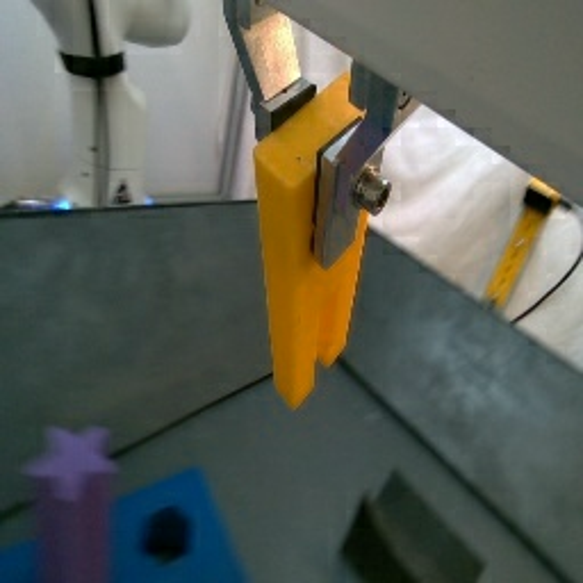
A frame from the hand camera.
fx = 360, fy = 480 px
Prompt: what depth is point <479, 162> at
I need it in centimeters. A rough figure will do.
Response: approx. 66 cm

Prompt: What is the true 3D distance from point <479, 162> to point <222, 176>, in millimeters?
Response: approx. 734 mm

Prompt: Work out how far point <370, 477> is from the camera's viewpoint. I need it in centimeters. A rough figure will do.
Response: approx. 48 cm

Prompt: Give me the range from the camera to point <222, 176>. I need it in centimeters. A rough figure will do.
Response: approx. 112 cm

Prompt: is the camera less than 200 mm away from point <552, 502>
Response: no

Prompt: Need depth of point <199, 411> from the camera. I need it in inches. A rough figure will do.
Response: approx. 19 in

